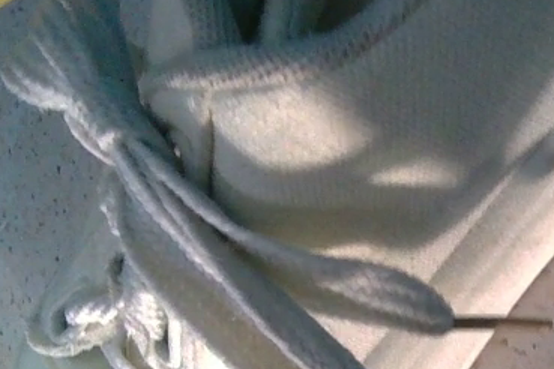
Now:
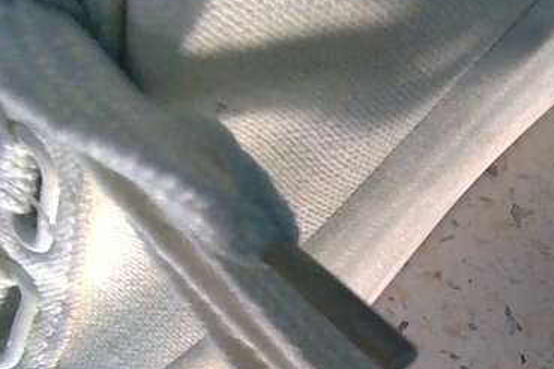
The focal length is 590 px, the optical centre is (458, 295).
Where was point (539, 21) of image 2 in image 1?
moved
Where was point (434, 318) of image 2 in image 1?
out of view
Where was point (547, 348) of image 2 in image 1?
out of view
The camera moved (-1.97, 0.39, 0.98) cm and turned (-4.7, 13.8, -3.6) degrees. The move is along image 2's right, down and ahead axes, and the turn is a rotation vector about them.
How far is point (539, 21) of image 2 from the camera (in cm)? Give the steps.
In image 1: it moved, so can't triangulate
Depth ≈ 10.5 cm
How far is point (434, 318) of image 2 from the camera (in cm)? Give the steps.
In image 1: out of view, so can't triangulate
Depth ≈ 13.8 cm
